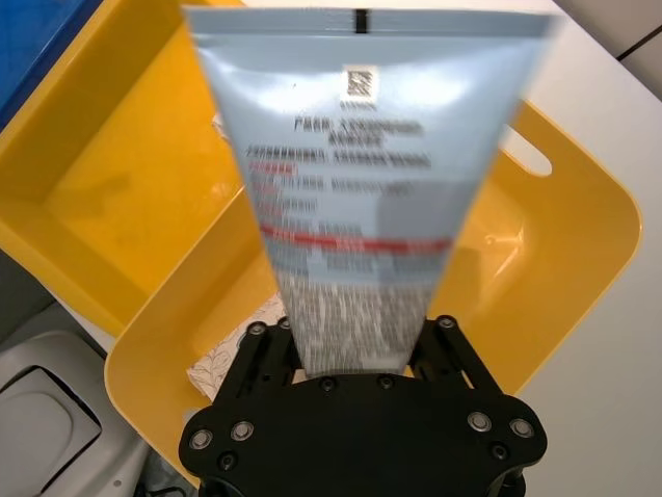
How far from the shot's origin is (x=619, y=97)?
32.2 centimetres

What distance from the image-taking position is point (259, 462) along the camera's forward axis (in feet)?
0.323

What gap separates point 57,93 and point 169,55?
0.326 ft

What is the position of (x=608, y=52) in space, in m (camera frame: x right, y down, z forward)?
(0.222, -0.157, 0.323)

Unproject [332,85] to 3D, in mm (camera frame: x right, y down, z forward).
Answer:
(0, -30, 74)

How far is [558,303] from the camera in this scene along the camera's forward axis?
261mm

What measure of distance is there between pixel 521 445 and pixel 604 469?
31.7cm

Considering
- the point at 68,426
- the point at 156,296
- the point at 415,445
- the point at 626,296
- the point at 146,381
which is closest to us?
the point at 415,445

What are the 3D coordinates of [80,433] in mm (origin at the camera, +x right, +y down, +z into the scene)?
(-422, 312, 685)

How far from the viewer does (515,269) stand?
32.1 centimetres

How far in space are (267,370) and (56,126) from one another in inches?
11.52

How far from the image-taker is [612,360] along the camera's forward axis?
32.7cm

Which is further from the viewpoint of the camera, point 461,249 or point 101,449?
point 101,449

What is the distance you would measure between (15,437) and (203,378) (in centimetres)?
62.5

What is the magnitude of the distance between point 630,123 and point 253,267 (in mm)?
326

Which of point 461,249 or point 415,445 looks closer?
point 415,445

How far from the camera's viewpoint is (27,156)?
0.309 m

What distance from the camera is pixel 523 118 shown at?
222mm

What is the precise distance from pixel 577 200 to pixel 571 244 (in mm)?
39

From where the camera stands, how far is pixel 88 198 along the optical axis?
36.5 cm

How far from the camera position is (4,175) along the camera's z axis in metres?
0.304

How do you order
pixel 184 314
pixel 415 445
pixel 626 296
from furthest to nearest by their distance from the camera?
pixel 626 296 > pixel 184 314 > pixel 415 445

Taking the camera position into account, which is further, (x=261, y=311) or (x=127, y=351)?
(x=261, y=311)
